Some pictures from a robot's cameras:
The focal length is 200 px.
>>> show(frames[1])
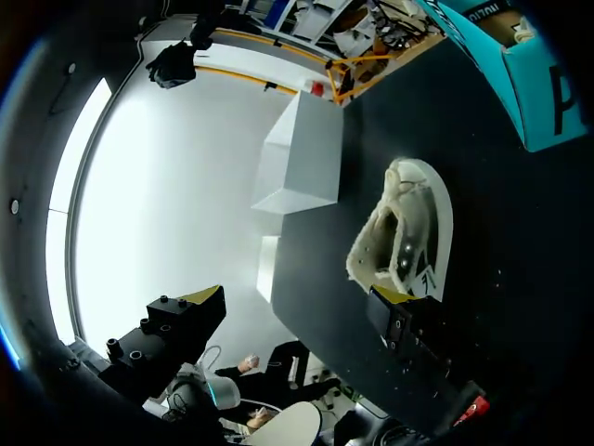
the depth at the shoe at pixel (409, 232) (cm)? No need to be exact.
19

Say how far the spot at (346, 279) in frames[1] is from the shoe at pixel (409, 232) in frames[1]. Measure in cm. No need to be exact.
23

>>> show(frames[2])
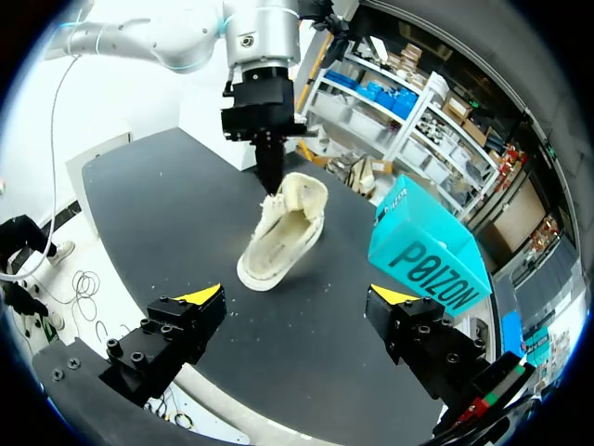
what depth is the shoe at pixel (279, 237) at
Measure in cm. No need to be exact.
37

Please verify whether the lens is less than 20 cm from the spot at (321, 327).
no

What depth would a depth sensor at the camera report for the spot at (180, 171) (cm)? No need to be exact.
44

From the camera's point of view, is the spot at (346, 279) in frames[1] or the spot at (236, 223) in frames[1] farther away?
spot at (236, 223) in frames[1]

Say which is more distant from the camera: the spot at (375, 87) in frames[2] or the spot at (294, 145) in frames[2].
spot at (375, 87) in frames[2]

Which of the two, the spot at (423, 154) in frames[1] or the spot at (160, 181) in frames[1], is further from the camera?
spot at (160, 181) in frames[1]

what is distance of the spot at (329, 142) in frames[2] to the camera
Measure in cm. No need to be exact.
236

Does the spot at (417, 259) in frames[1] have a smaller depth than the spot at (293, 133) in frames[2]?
yes

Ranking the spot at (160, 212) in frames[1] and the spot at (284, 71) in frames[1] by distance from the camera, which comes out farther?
spot at (284, 71) in frames[1]

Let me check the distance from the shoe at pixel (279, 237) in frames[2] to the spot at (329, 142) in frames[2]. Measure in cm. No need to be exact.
229

